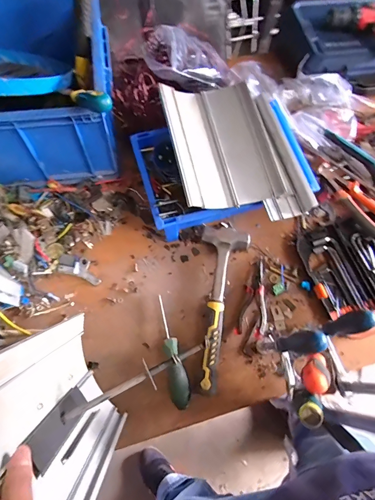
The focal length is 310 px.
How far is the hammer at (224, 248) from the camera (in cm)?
56.5
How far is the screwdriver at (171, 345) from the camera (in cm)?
54.1
